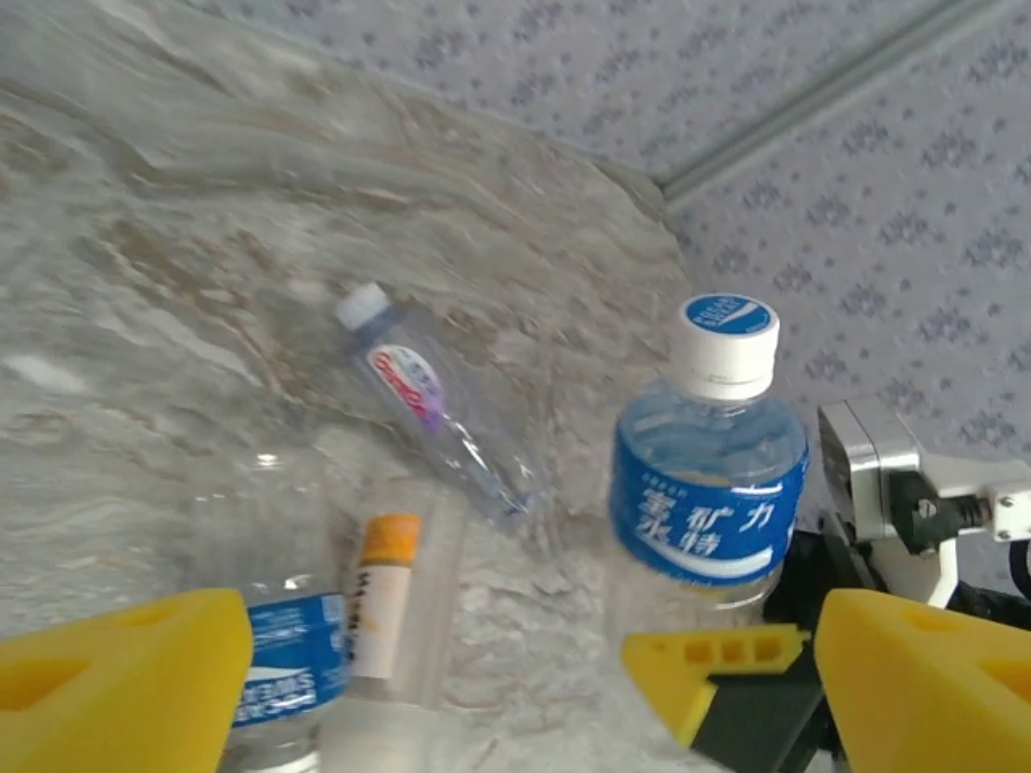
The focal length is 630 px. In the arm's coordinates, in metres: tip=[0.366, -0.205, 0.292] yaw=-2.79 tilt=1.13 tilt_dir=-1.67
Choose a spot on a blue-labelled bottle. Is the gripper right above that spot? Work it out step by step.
Blue-labelled bottle: pixel (711, 458)
Where the gripper would land: (105, 697)
Gap right in the image ≈ 0.097 m
Gap up in the image ≈ 0.061 m
Image right, in the arm's axes = (cos(yaw), sin(yaw)) = (cos(-2.79), sin(-2.79)) = (-0.939, -0.344)
Image up, in the arm's axes = (-sin(yaw), cos(yaw)) = (0.344, -0.939)
Move = gap right · image right + gap up · image up = 0.097 · (-0.939, -0.344) + 0.061 · (0.344, -0.939) = (-0.070, -0.091) m
New position = tip + move = (0.366, -0.205) + (-0.070, -0.091) = (0.296, -0.296) m
Length of the move = √((-0.070)² + (-0.091)²) = 0.115 m
Lined up (within 0.02 m)? 0.115 ≥ 0.02, so no
